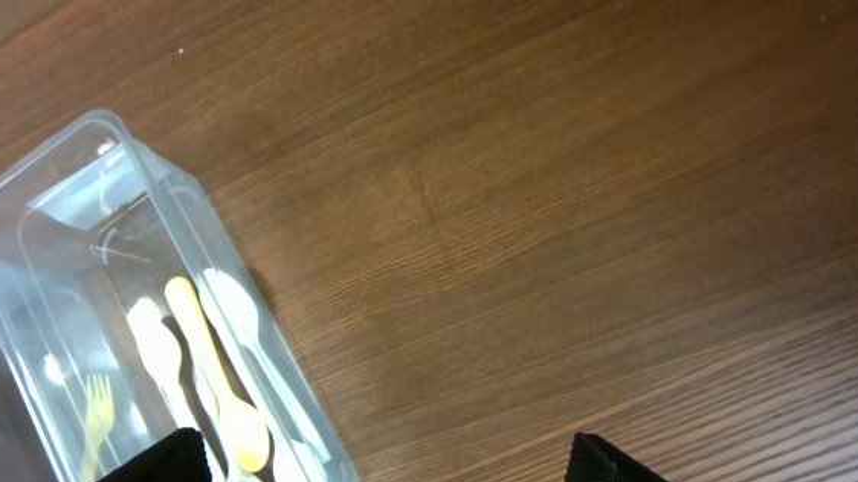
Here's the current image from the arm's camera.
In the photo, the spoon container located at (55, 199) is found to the left of the gripper.
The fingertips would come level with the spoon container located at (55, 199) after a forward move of 27 cm.
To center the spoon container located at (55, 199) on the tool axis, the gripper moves 24 cm to the left and 3 cm down.
